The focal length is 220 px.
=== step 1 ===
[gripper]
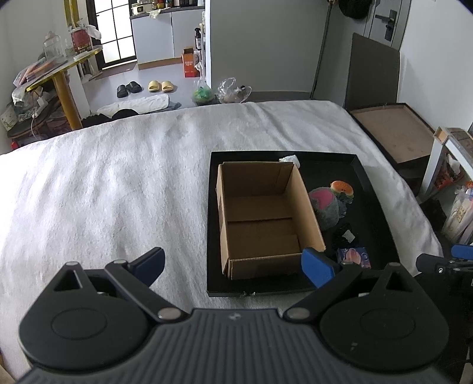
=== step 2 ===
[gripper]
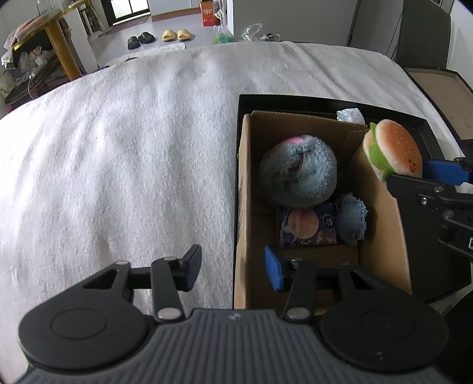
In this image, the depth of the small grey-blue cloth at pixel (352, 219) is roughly twenty-one centimetres.
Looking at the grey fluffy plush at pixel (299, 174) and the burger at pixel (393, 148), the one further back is the grey fluffy plush.
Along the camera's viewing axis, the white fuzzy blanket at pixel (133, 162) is thirty-two centimetres out.
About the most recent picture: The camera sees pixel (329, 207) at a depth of twenty-four centimetres.
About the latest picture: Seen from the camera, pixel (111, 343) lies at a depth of four centimetres.
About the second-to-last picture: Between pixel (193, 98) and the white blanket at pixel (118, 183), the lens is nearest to the white blanket at pixel (118, 183).
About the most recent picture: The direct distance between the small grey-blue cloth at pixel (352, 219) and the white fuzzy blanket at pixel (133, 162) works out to thirty-one centimetres.
